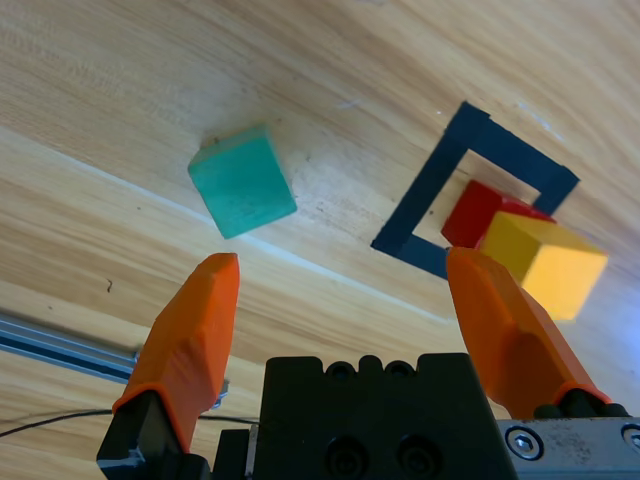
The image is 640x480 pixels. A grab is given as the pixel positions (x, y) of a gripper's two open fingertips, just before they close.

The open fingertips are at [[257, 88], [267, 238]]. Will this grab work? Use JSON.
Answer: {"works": true}

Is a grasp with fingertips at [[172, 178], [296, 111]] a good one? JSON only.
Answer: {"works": true}

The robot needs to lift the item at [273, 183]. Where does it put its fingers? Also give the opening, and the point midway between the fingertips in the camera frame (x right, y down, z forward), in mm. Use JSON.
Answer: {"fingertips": [[194, 194], [301, 150]], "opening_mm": 64, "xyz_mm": [-39, -38, 216]}

